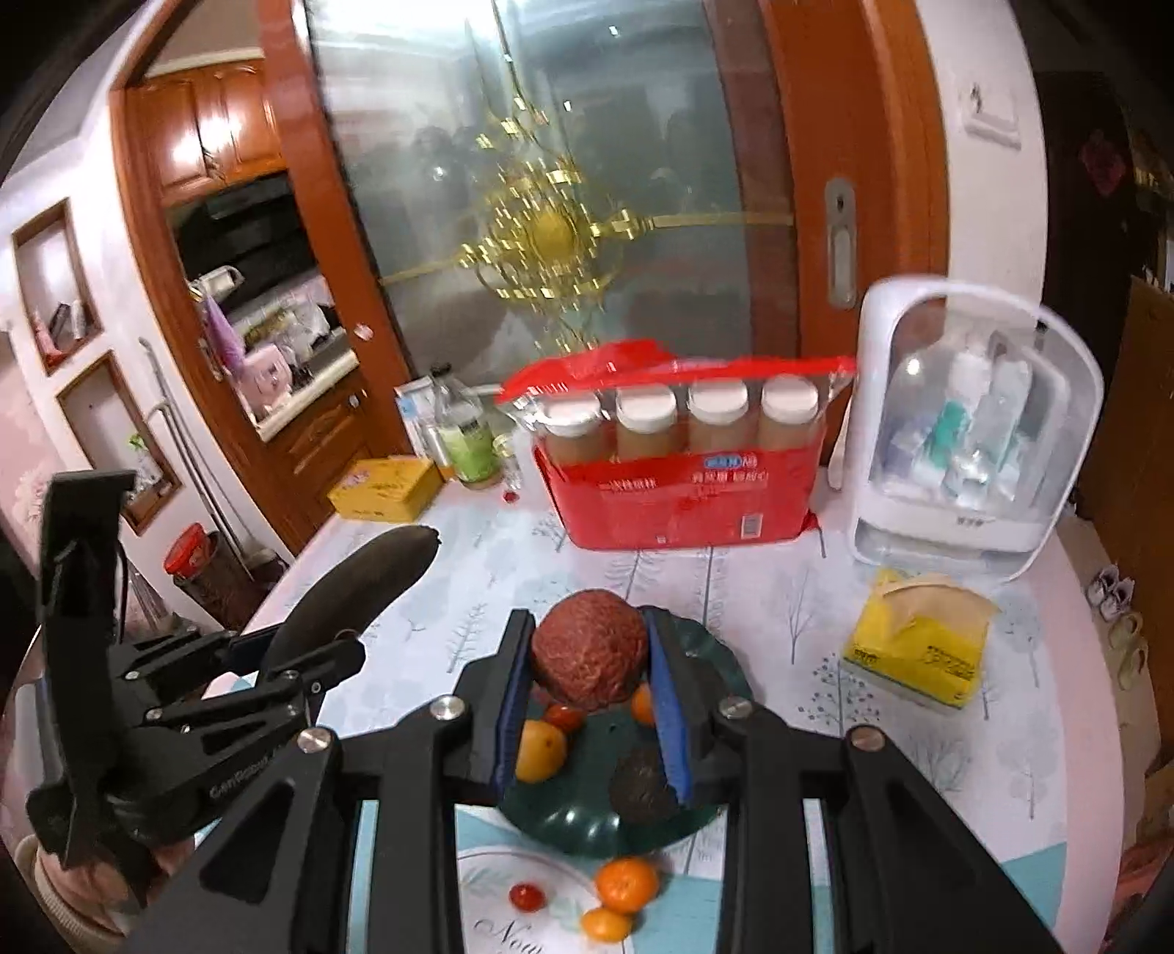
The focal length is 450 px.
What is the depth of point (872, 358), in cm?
31.2
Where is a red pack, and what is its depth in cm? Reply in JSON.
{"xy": [658, 448], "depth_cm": 40.3}
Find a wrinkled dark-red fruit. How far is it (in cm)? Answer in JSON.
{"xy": [588, 647], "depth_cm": 10.1}
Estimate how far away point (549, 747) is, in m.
0.315
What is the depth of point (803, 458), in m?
0.388
